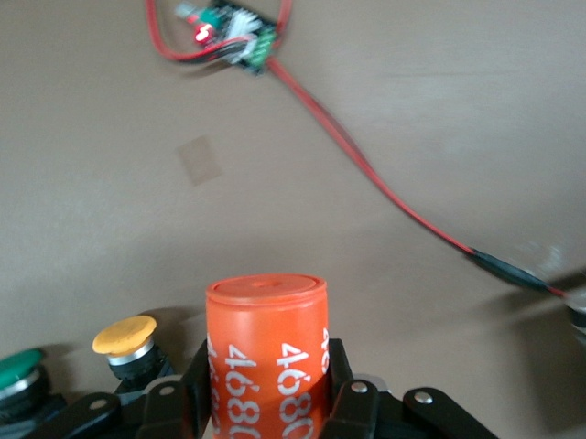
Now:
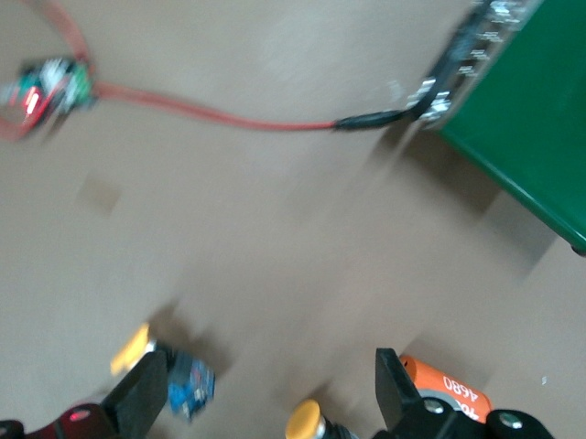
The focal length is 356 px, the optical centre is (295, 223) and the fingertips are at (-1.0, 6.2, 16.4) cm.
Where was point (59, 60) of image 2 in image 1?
[252, 16]
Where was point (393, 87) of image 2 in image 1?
[553, 254]
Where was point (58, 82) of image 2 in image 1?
[241, 34]
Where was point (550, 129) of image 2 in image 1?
out of view
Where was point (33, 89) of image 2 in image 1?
[208, 25]
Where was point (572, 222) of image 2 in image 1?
out of view
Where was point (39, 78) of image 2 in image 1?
[227, 18]
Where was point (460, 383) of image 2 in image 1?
out of view
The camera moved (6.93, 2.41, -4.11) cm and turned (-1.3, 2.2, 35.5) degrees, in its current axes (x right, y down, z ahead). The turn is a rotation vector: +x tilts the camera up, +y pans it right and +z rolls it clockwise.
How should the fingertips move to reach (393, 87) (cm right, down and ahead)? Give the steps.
Same point in image 1: (553, 254)
Lens distortion: small
With the camera's turn undone = (553, 254) rotated by (1.3, -2.2, -35.5) degrees = (503, 98)
Disparity in x = 503 - 393 = 110 px
Pixels from centre = 503 - 295 = 208 px
Depth = (focal length × move right - pixels from centre × move ahead) / disparity = (356 × 6.93 - 208 × (-4.11)) / 110 = (2467.08 - (-854.88)) / 110 = 3321.96 / 110 = 30.2 cm
Right of the camera ≈ 8.3 cm
Down from the camera ≈ -11.7 cm
From the fingertips = (right, down, depth) - fingertips = (8.3, -11.7, 30.2) - (-1.0, 6.2, 16.4) = (9.3, -17.9, 13.8) cm
Between the fingers? no
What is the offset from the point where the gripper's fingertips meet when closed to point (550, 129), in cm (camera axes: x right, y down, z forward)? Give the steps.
Same point in image 1: out of view, so can't triangulate
Depth by eye ≈ 24.1 cm
Right of the camera ≈ 17.5 cm
Down from the camera ≈ -6.5 cm
From the fingertips = (right, down, depth) - fingertips = (17.5, -6.5, 24.1) - (-1.0, 6.2, 16.4) = (18.5, -12.7, 7.7) cm
Between the fingers? no
